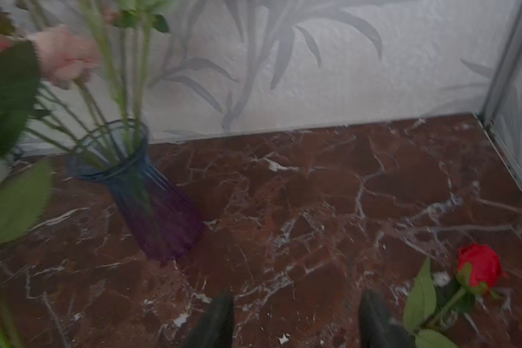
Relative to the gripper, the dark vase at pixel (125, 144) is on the left.
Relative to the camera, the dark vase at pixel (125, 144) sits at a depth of 387 millimeters.
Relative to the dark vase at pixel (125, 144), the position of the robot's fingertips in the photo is lower.
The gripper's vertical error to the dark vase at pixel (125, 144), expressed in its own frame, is 95 millimeters down.
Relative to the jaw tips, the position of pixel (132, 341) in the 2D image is lower.
